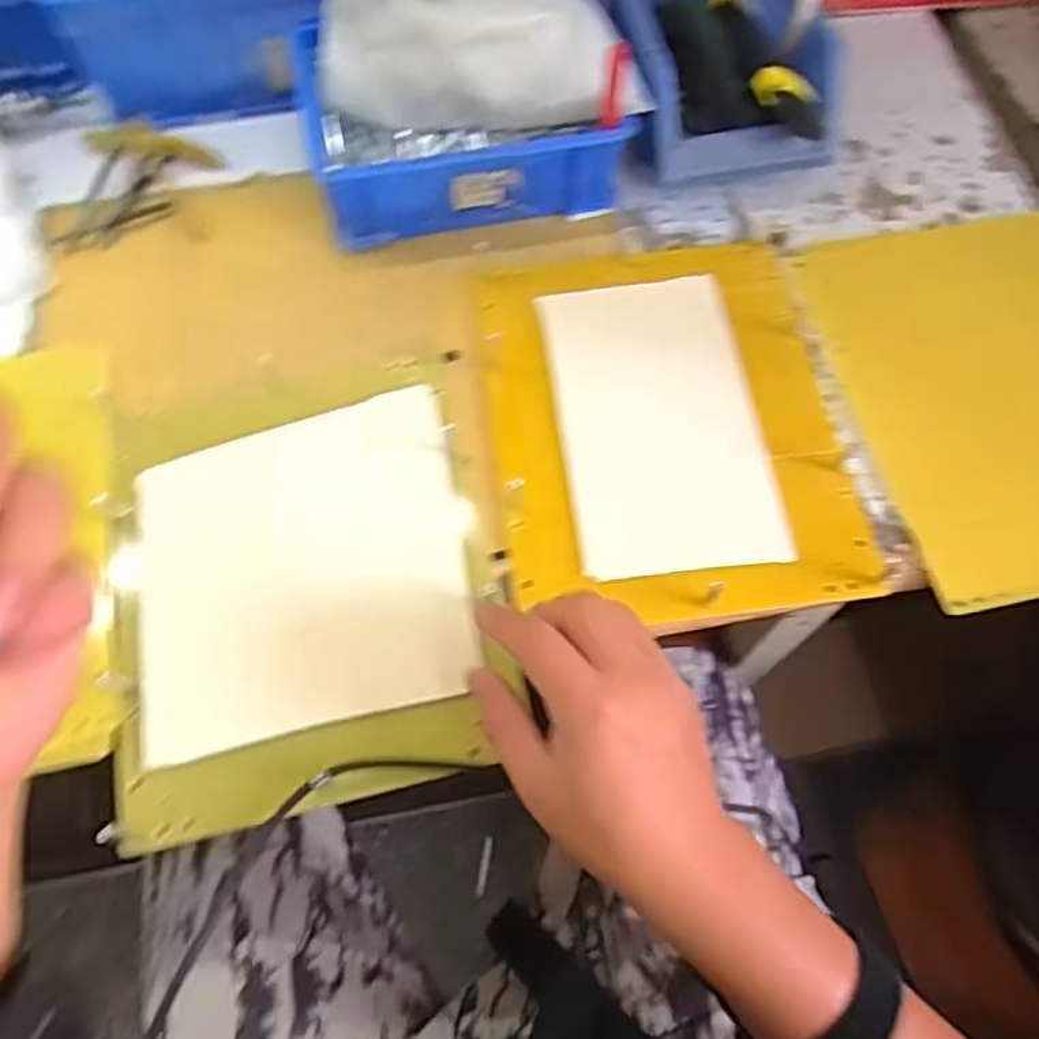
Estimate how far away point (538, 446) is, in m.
0.46
